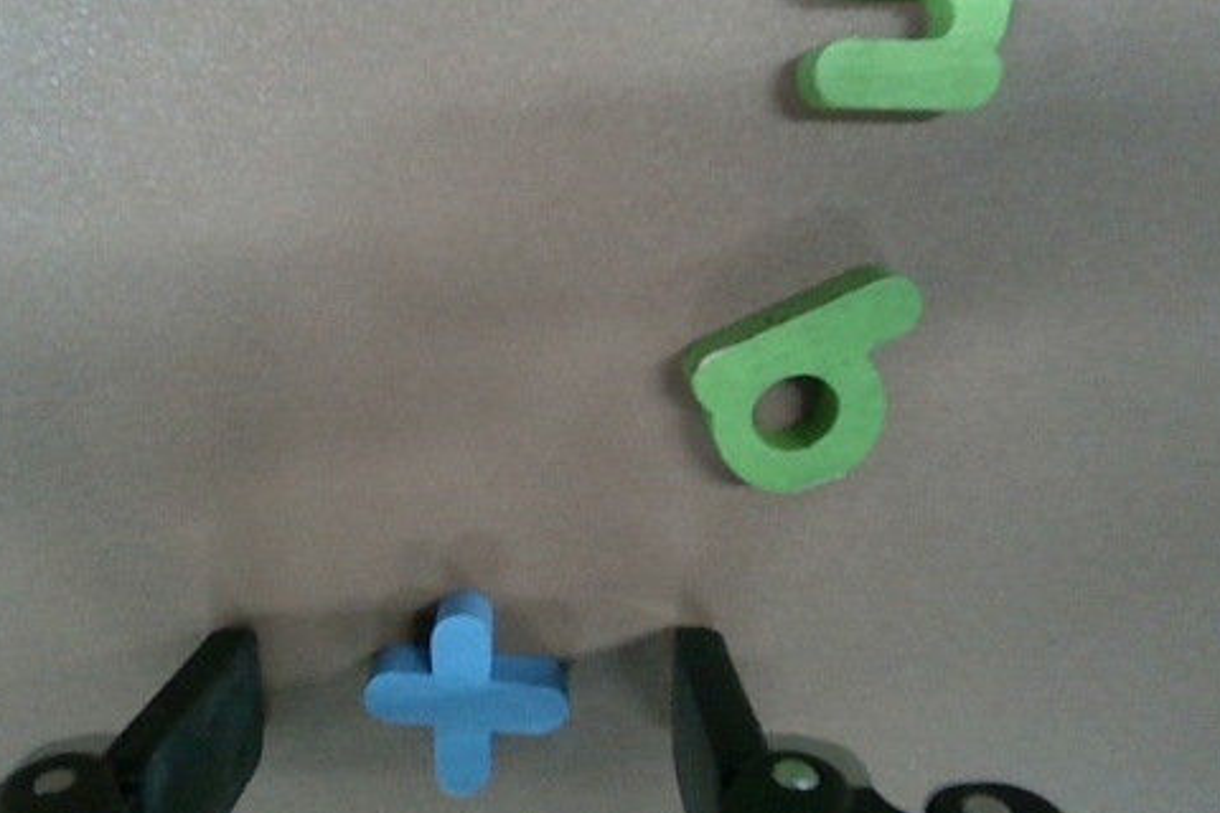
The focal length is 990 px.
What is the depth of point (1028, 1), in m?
0.129
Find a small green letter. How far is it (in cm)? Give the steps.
Pixel: (814, 336)
Opposite edges: (786, 299), (858, 462)
Span in pixels = sqrt((858 - 786)^2 + (462 - 299)^2) = 178 px
Actual span ≈ 2.5 cm
Distance from the camera = focal length * actual span / span in pixels = 990 * 2.5 / 178 = 13.9 cm
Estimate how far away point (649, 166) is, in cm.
13.3
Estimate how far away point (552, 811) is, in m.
0.155
